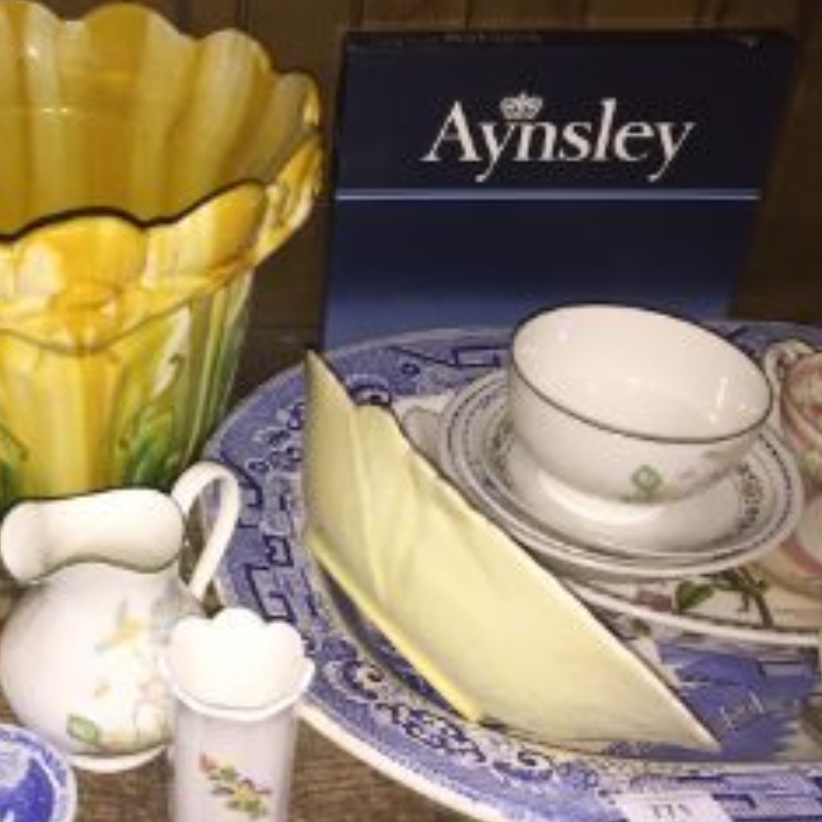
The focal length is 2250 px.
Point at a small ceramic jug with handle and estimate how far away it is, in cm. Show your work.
Pixel: (106, 613)
Edges: (61, 750), (190, 466)
Apparent span = √((190 − 61)² + (750 − 466)²) = 312 px
Actual span ≈ 11.0 cm
Depth = focal length × actual span / apparent span = 2250 × 11.0 / 312 = 79.3 cm
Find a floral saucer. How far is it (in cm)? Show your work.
Pixel: (638, 526)
Edges: (411, 431), (785, 536)
Apparent span = √((785 − 411)² + (536 − 431)²) = 388 px
Actual span ≈ 14.6 cm
Depth = focal length × actual span / apparent span = 2250 × 14.6 / 388 = 84.7 cm
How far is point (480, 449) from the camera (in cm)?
87.6
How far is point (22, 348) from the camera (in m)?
0.82
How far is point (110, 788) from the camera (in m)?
0.82
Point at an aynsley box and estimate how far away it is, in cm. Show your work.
Pixel: (543, 173)
Edges: (330, 215), (774, 131)
Apparent span = √((774 − 330)² + (215 − 131)²) = 452 px
Actual span ≈ 18.8 cm
Depth = focal length × actual span / apparent span = 2250 × 18.8 / 452 = 93.6 cm
